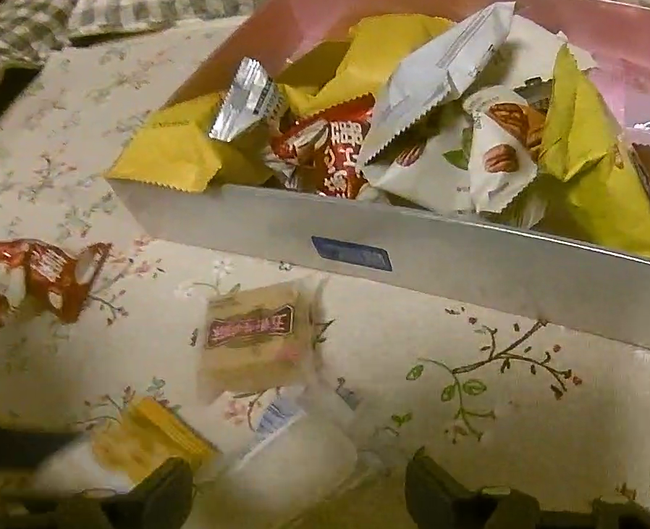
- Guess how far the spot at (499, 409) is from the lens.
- Around 17.2 cm.
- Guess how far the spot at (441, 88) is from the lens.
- Around 16.7 cm.
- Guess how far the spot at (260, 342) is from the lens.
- Around 19.2 cm.
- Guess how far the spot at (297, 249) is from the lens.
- Around 22.0 cm.
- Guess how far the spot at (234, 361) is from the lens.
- Around 19.2 cm.
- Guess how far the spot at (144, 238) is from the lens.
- Around 27.5 cm.
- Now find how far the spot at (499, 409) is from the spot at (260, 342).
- Around 8.8 cm.
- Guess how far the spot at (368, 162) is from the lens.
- Around 20.7 cm.
